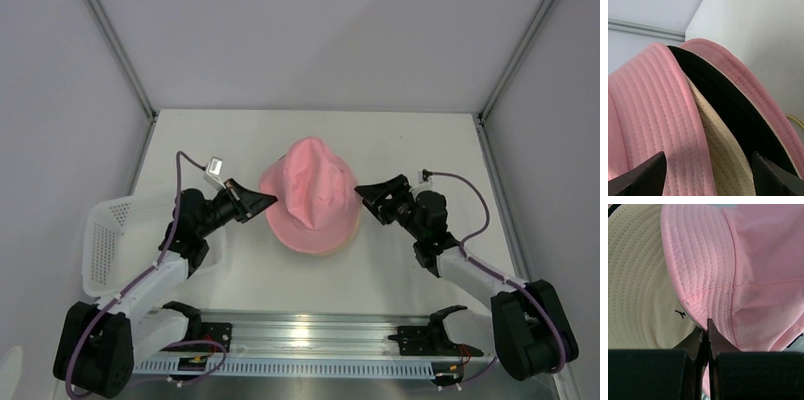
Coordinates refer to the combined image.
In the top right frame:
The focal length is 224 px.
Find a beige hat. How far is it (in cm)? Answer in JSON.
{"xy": [735, 186], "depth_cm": 15.7}
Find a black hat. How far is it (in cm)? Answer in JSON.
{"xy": [737, 111], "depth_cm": 15.6}
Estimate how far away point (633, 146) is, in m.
0.164
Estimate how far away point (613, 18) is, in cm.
77.5
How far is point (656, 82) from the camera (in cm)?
17.1
